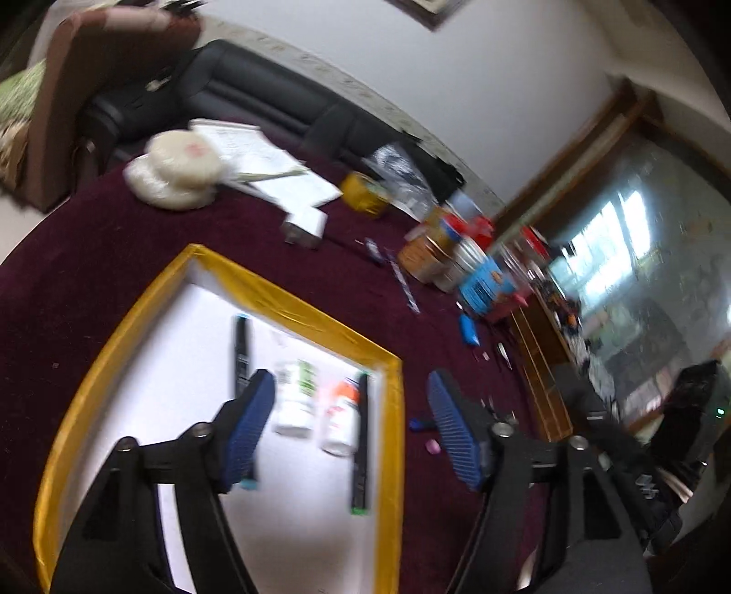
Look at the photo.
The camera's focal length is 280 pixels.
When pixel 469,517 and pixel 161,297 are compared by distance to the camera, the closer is pixel 161,297.
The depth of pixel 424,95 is 130cm.
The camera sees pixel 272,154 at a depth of 49cm.
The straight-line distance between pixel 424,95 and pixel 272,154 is 136cm.
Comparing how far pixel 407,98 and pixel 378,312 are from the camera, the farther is pixel 407,98.
